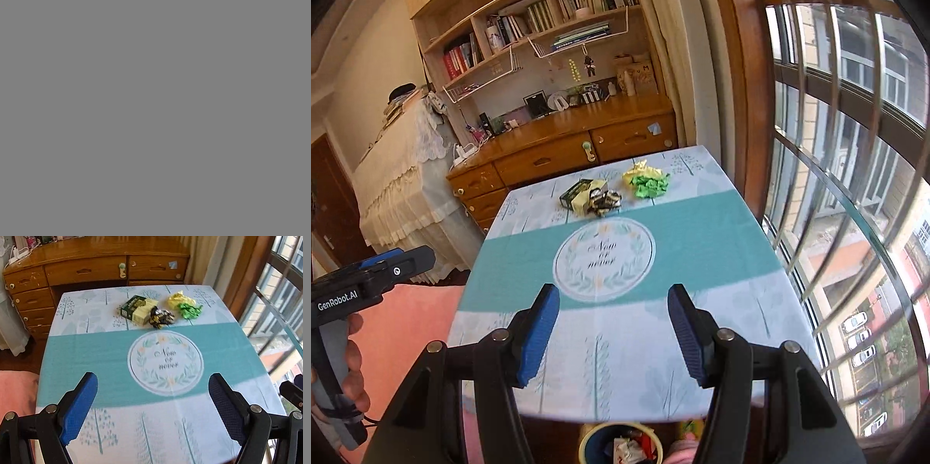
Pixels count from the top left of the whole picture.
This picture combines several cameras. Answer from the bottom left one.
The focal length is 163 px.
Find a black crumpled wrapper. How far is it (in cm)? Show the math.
Position in the image: (161, 317)
Endpoints: (149, 314), (172, 323)
Size in the image = sqrt((172 - 149)**2 + (323 - 314)**2) = 25 px
Physical size ~ 7.3 cm
Depth = focal length * physical size / size in the image = 163 * 7.3 / 25 = 47.6 cm
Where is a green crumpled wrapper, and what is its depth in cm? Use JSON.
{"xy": [189, 310], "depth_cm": 53.3}
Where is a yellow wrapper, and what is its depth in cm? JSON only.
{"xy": [178, 300], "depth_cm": 54.9}
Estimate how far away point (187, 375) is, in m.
0.411
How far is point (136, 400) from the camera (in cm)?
35.9
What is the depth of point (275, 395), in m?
0.366
